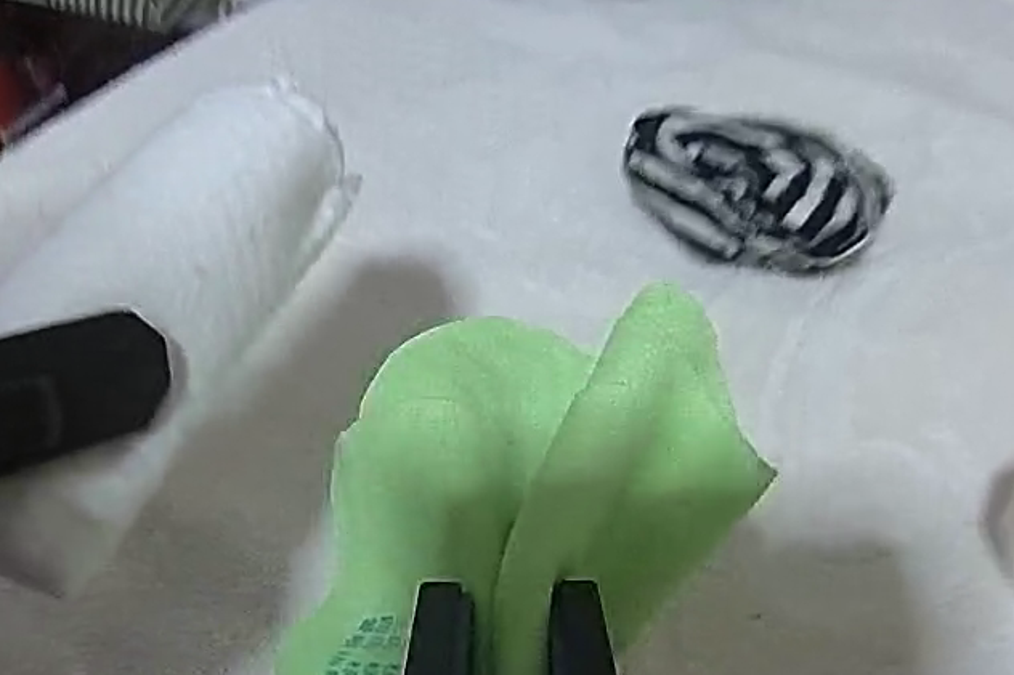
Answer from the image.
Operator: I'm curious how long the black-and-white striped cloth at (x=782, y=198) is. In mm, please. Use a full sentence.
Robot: The estimated length of the black-and-white striped cloth at (x=782, y=198) is 74 mm.
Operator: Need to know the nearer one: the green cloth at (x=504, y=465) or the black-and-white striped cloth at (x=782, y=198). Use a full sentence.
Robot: The green cloth at (x=504, y=465) and the black-and-white striped cloth at (x=782, y=198) differ in depth, and the closer of them is the green cloth.
